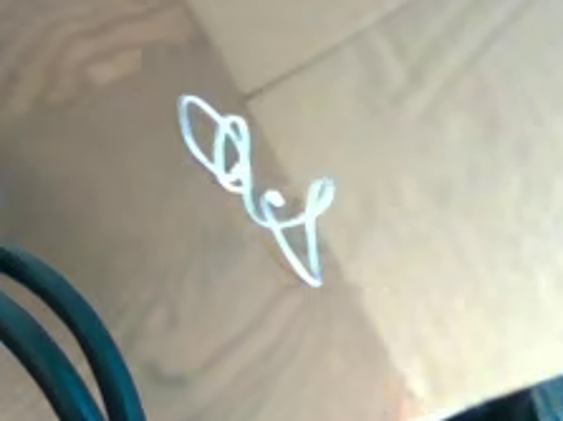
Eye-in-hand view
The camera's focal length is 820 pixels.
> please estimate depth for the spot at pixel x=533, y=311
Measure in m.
Around 0.88 meters.
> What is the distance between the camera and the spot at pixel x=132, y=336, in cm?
Around 53 centimeters.
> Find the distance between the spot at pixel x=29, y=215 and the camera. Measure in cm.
Around 49 centimeters.
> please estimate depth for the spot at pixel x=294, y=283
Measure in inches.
Around 31 inches.
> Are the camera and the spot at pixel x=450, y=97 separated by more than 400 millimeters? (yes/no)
Yes.
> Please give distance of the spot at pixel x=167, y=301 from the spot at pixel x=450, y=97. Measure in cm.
Around 39 centimeters.
